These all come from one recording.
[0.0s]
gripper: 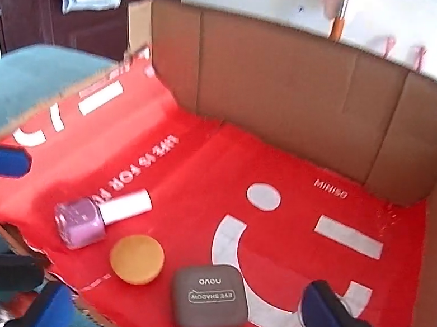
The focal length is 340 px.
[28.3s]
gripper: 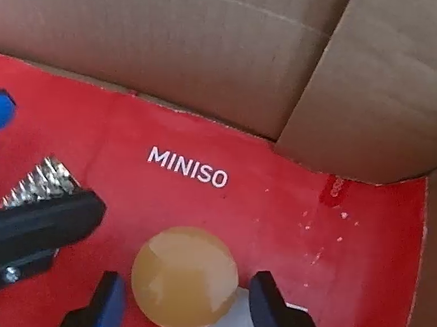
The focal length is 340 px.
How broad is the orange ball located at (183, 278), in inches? 1.5 inches
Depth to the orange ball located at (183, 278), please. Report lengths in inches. 4.4 inches
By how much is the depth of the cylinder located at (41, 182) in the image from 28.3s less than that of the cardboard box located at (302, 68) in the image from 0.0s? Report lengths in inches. 7.2 inches
